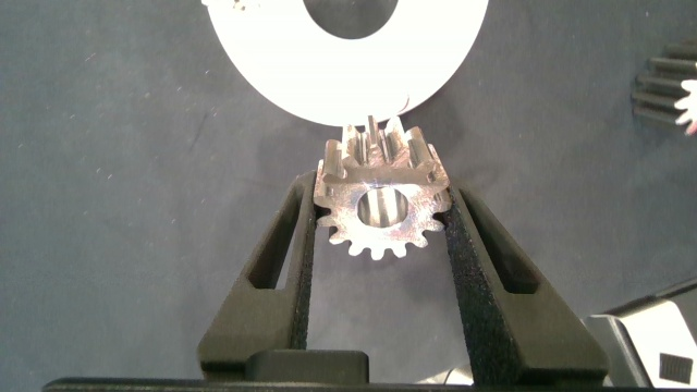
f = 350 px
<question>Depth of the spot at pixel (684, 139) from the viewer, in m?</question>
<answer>Depth: 0.227 m.</answer>
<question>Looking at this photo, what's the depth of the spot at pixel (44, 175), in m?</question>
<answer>I'd say 0.199 m.</answer>
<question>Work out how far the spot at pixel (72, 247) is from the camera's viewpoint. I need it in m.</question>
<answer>The camera is 0.221 m from the spot at pixel (72, 247).</answer>
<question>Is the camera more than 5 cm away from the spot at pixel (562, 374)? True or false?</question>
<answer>True</answer>
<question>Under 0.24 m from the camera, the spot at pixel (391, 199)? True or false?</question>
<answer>True</answer>
